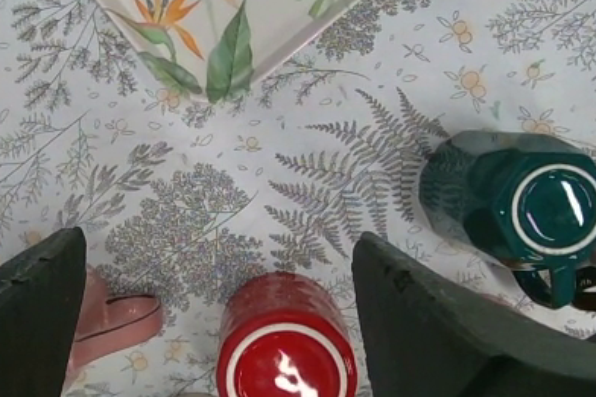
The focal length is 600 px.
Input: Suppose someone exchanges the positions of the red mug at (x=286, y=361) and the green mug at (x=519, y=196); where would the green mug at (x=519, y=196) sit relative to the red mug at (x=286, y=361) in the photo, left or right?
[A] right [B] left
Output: [B]
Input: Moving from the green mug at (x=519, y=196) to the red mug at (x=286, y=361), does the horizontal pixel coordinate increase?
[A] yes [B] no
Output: [B]
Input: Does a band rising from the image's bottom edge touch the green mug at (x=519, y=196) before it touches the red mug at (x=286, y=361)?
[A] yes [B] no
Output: [B]
